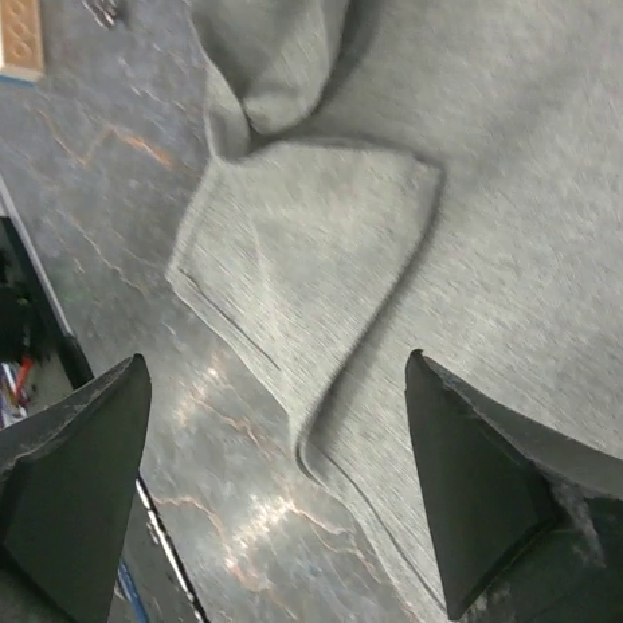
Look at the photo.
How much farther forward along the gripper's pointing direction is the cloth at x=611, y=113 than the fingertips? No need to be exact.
3 inches
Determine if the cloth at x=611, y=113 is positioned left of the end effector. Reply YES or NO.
NO
